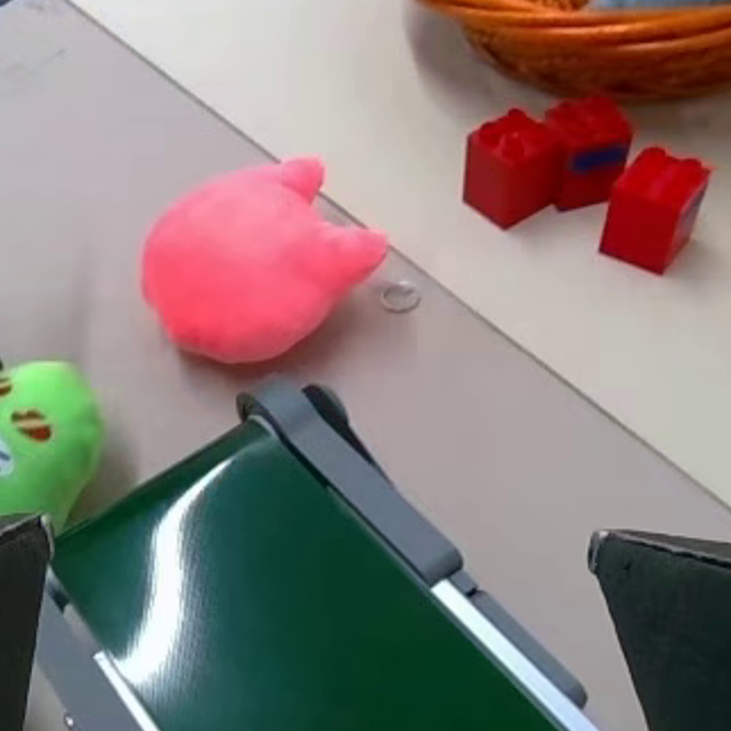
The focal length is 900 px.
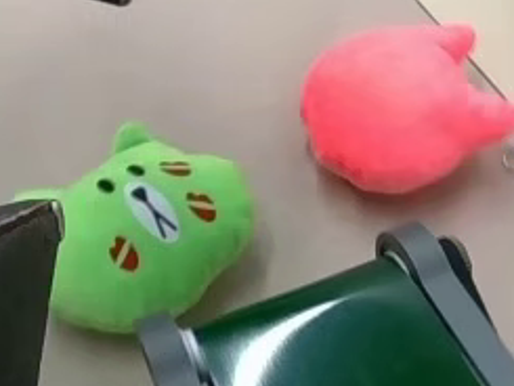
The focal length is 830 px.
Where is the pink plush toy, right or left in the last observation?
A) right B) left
A)

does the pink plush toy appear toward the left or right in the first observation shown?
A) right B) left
B)

